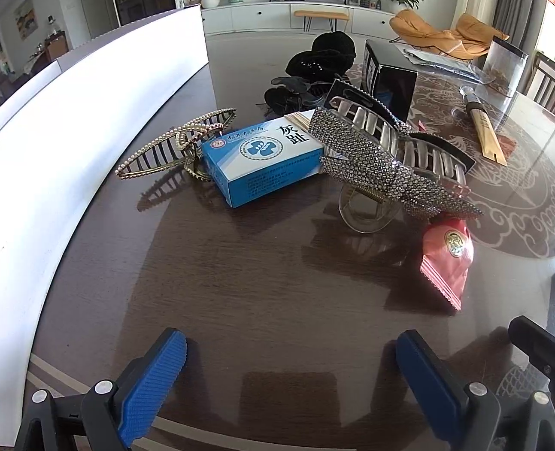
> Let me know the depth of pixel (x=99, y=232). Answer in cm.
15.3
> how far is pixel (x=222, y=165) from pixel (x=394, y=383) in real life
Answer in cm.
13.8
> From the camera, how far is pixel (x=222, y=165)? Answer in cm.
13.7
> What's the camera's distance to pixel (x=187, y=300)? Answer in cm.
12.4
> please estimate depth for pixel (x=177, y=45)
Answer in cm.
24.7
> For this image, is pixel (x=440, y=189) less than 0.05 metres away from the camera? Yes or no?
No
